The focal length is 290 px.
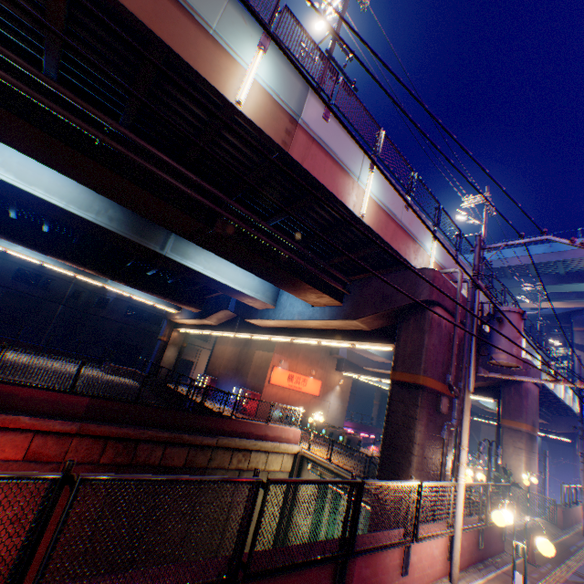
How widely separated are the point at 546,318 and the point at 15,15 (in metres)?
62.2

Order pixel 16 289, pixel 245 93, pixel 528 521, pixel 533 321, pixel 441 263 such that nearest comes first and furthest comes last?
pixel 245 93 → pixel 441 263 → pixel 528 521 → pixel 16 289 → pixel 533 321

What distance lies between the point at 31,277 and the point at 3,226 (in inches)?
863

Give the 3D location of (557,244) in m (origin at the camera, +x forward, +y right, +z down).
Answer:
(34.31, 31.26, -5.63)

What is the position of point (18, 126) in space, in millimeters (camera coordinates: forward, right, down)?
(7383, -6910, -4187)

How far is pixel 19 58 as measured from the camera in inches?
269

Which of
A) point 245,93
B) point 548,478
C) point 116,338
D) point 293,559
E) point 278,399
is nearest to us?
point 293,559

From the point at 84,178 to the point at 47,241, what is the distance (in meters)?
15.2

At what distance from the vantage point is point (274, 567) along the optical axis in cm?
404

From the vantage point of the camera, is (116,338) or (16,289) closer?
(16,289)

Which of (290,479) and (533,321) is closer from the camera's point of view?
(290,479)

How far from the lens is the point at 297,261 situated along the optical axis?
39.7 ft

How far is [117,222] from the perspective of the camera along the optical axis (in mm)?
13023

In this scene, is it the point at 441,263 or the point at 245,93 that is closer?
the point at 245,93

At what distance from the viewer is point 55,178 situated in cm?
1171

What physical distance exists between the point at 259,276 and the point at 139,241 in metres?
5.82

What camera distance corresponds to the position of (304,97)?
27.7 ft

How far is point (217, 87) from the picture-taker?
21.9 feet

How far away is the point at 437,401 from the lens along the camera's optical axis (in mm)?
10969

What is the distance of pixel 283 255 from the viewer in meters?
12.0

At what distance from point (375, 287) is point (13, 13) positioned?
1325cm

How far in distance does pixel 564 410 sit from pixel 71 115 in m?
53.6

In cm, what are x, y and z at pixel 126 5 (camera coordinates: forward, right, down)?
(553, -314, -543)
